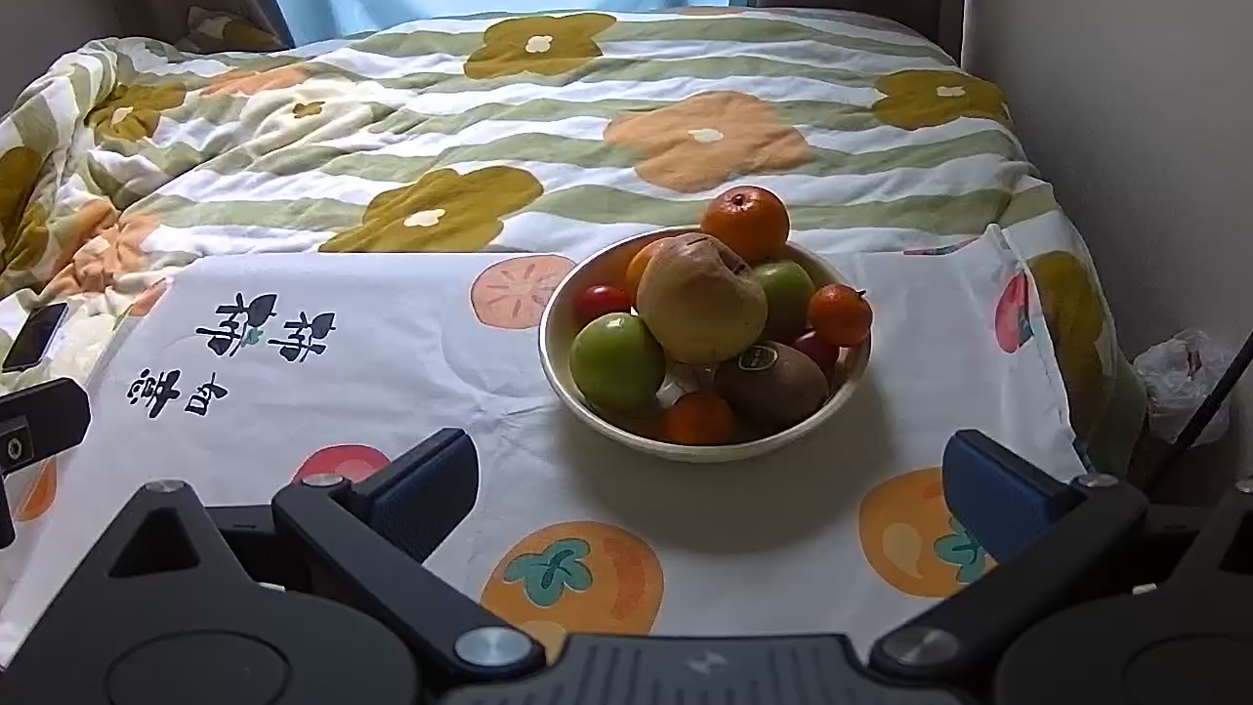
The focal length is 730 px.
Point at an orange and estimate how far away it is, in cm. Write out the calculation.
Position in the image: (751, 221)
Opposite edges: (717, 197), (784, 245)
Size in the image = sqrt((784 - 717)^2 + (245 - 197)^2) = 82 px
Actual size: about 5.4 cm
Depth = focal length * actual size / size in the image = 730 * 5.4 / 82 = 48.1 cm
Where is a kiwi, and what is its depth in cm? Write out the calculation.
Position in the image: (772, 384)
Opposite edges: (743, 352), (805, 418)
Size in the image = sqrt((805 - 743)^2 + (418 - 352)^2) = 91 px
Actual size: about 5.0 cm
Depth = focal length * actual size / size in the image = 730 * 5.0 / 91 = 40.1 cm
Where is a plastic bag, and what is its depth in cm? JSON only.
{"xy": [1180, 370], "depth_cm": 78.6}
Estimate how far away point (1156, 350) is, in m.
0.825
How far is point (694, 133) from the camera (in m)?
1.055
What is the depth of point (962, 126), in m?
1.019
